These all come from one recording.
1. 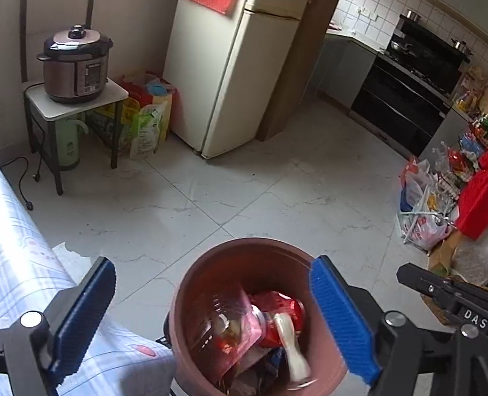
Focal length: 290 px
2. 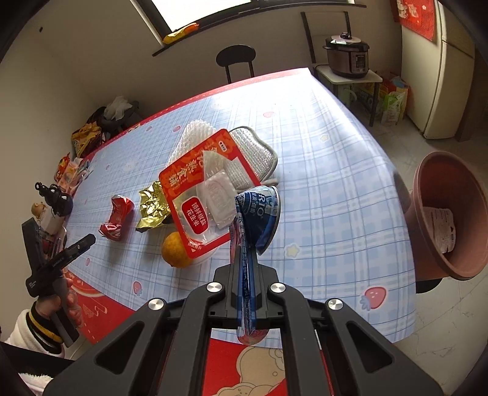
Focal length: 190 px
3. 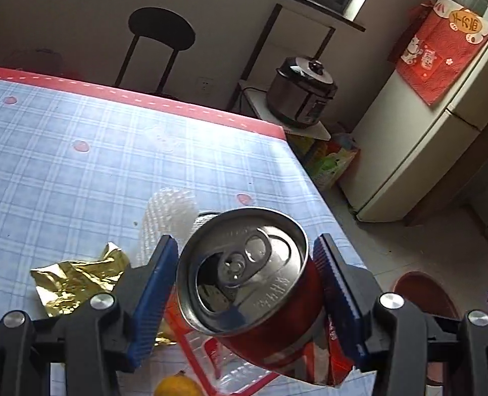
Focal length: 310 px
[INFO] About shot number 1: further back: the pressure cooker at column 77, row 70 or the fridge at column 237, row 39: The fridge
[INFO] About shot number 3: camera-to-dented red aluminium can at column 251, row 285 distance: 0.10 metres
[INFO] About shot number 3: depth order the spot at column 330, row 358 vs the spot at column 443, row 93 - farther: The spot at column 443, row 93
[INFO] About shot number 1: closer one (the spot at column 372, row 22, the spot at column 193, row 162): The spot at column 193, row 162
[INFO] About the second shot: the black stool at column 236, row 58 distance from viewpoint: 0.79 metres
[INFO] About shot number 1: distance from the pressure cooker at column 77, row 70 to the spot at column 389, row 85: 2.70 metres
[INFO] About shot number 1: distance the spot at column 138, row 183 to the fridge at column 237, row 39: 0.82 metres
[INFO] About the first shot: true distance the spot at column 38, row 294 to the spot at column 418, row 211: 2.01 metres
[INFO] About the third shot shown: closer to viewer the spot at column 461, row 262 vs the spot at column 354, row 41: The spot at column 354, row 41
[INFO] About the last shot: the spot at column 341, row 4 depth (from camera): 1.41 metres
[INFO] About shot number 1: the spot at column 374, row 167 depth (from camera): 2.28 metres
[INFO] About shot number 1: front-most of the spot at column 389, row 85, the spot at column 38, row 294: The spot at column 38, row 294
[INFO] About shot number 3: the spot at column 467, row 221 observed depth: 2.55 metres
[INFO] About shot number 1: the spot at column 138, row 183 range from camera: 1.35 metres
